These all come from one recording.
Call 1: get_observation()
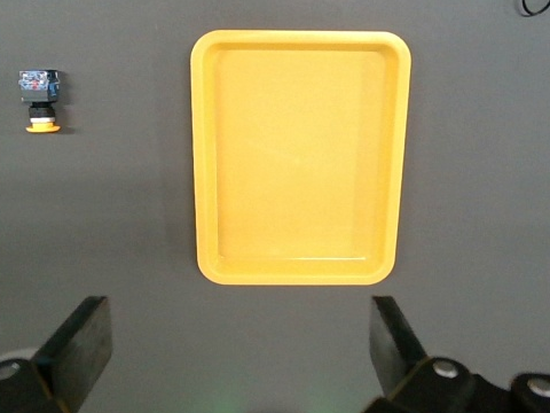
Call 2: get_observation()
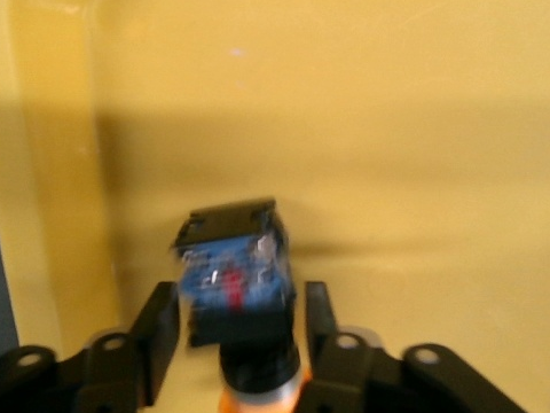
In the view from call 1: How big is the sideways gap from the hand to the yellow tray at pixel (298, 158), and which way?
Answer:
right: 6.4 centimetres
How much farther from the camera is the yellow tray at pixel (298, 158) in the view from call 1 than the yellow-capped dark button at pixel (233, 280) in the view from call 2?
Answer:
45.0 centimetres
